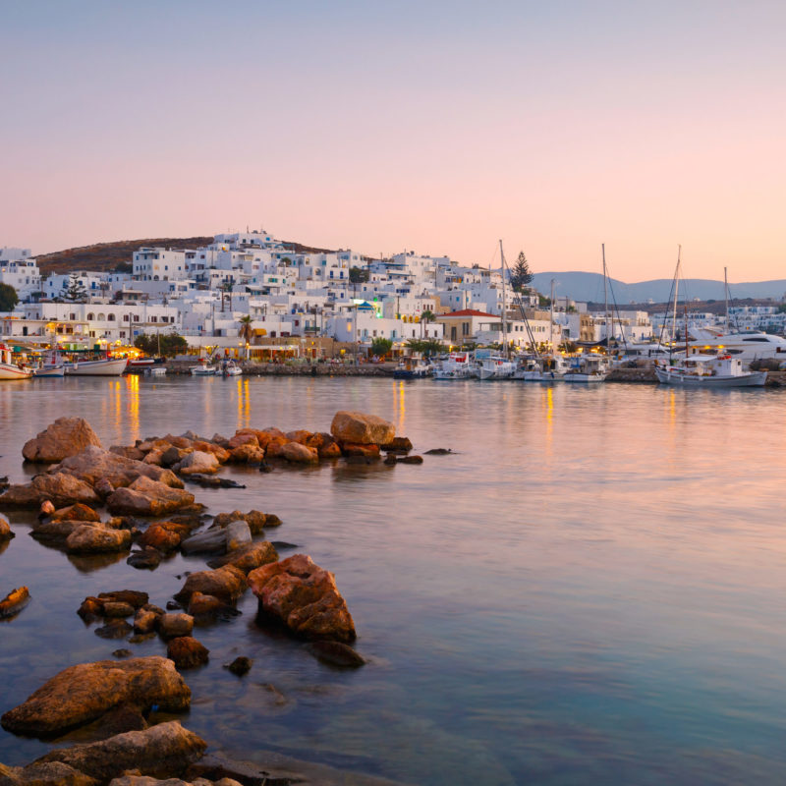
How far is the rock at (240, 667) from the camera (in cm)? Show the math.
Opposite edges: (229, 661), (248, 673)
True size ≈ 25.6 cm
Size in the image = √((248 − 229)² + (673 − 661)²) = 22 px
Focal length ≈ 860 px
Distance = focal length × true size / size in the image = 860 × 25.6 / 22 = 1000.7 cm
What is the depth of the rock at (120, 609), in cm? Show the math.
Opposite edges: (102, 609), (135, 609)
True size ≈ 43.7 cm
Size in the image = 135 − 102 = 33 px
Distance = focal length × true size / size in the image = 860 × 43.7 / 33 = 1138.8 cm
